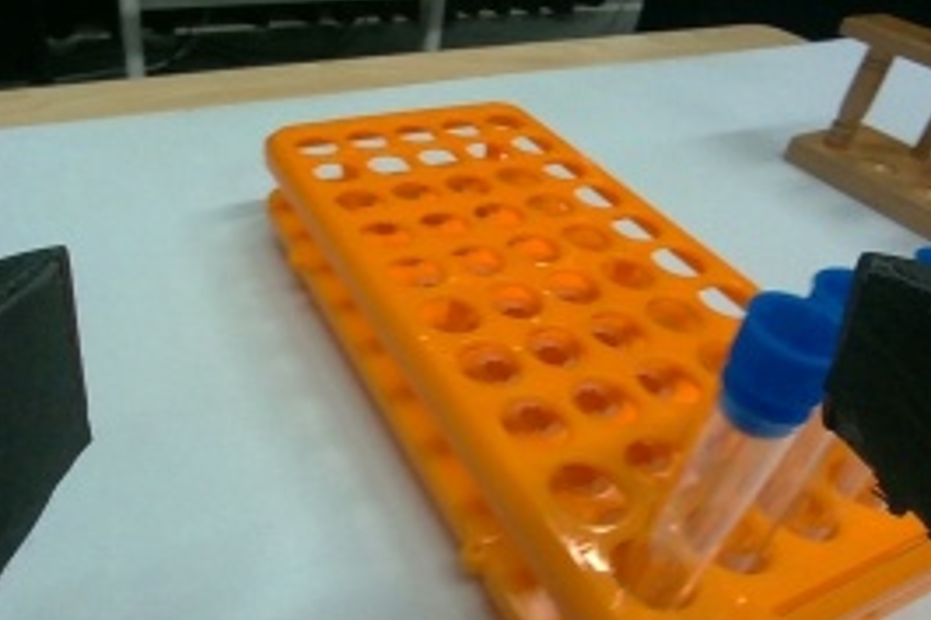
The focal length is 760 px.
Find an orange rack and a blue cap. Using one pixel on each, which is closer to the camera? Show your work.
Orange rack: at (533, 310), depth ≈ 23.8 cm
Blue cap: at (782, 355), depth ≈ 11.0 cm
Comparison: 11.0 < 23.8
Closer to the camera: blue cap
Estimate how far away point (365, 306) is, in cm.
23.7
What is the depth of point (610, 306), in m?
0.234
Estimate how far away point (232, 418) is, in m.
0.248
